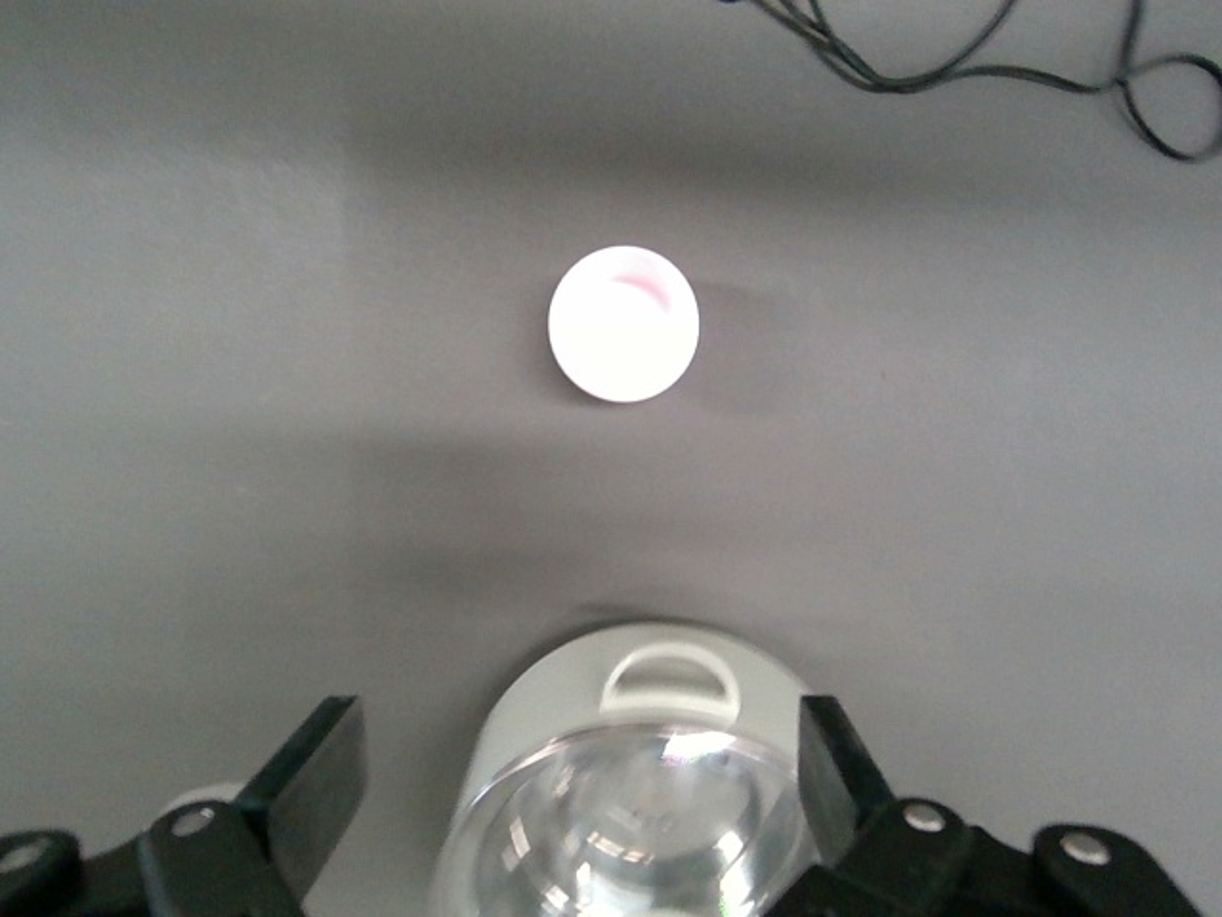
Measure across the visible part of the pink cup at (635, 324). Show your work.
Real size ≈ 8.1 cm
Edge pixels: (548, 324), (699, 324)
Apparent size = 699 - 548 = 151 px
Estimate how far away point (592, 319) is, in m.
0.437
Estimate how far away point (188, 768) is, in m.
0.539
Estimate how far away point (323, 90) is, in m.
0.438
